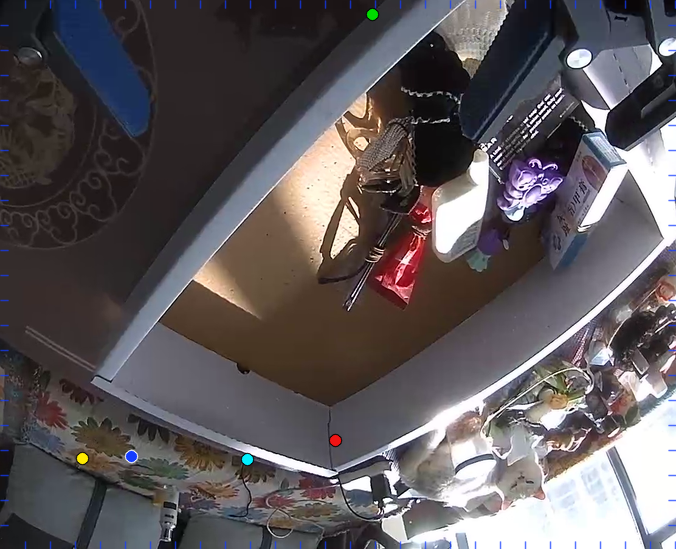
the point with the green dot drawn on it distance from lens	21.1 centimetres
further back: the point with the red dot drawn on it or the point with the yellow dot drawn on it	the point with the yellow dot drawn on it
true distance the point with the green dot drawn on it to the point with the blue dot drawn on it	97.6 centimetres
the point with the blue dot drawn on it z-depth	73.9 centimetres
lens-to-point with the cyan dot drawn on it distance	84.2 centimetres
